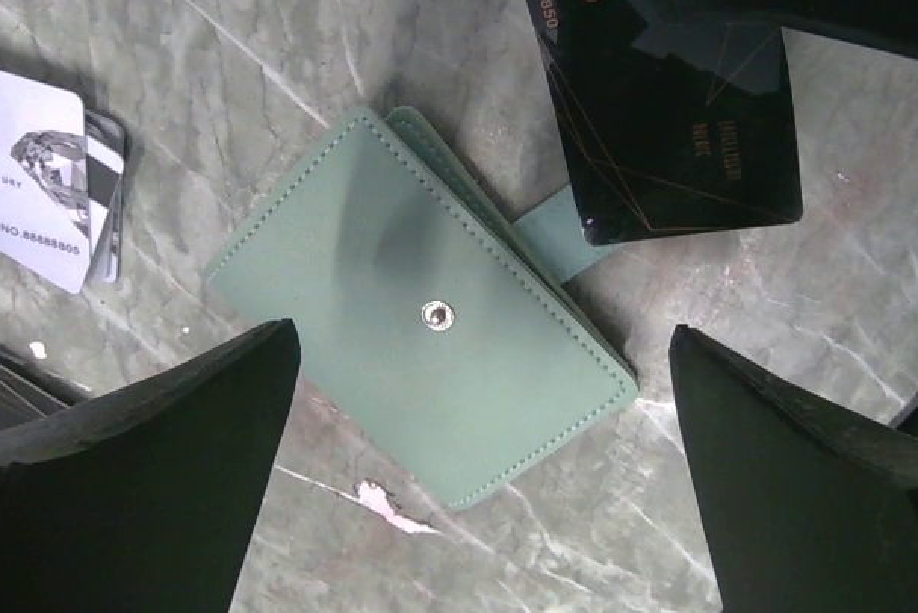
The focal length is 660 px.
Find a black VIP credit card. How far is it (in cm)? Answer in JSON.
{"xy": [669, 90], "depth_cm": 15.2}
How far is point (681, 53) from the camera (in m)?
0.147
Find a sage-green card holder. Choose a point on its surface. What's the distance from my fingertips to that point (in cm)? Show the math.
Where the fingertips would meet: at (482, 333), depth ≈ 14.9 cm
Sage-green card holder: at (455, 354), depth ≈ 17.9 cm
Ahead = object depth - fingertip depth = 17.9 - 14.9 = 3.0 cm
Right of the fingertips ≈ -0.9 cm
Down from the fingertips ≈ 0.9 cm
Total distance = √(ahead² + right² + down²) = √(3.0² + (-0.9)² + 0.9²) = 3.3 cm
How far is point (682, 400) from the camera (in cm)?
13.9
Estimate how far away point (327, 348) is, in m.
0.186
